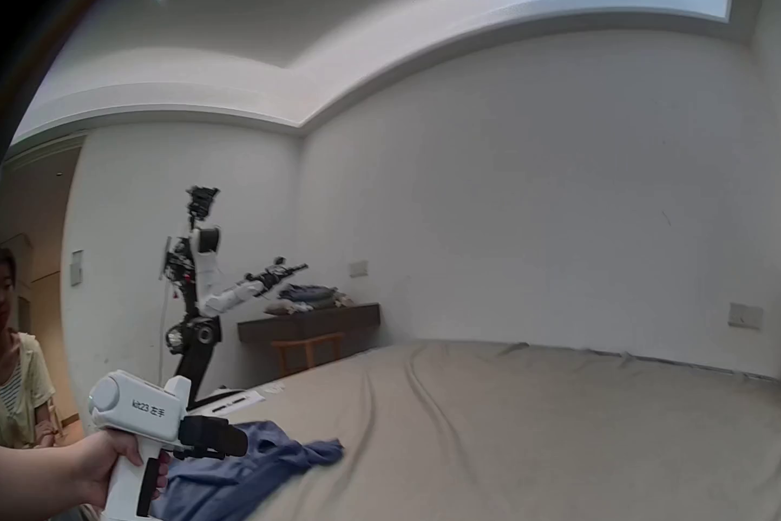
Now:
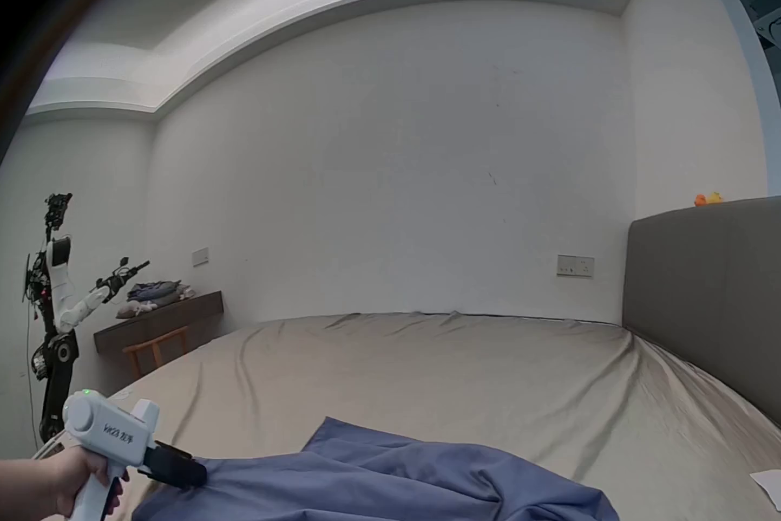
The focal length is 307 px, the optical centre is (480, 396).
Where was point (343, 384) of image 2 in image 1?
[550, 425]
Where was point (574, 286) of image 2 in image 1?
[743, 338]
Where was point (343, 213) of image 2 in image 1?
[515, 241]
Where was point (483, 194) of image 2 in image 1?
[657, 234]
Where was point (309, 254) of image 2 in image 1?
[477, 278]
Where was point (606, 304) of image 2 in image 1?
[772, 358]
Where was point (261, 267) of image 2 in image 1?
[424, 286]
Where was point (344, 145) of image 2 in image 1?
[512, 172]
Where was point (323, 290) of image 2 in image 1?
[490, 316]
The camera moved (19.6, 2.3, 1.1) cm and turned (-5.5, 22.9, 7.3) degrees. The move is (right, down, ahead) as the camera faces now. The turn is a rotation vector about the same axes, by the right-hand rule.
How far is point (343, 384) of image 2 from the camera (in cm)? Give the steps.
Same point in image 1: (550, 425)
Lens distortion: too large to triangulate
Depth ≈ 64.9 cm
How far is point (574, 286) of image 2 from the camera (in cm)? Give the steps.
Same point in image 1: (743, 338)
Lens distortion: too large to triangulate
Depth ≈ 135.2 cm
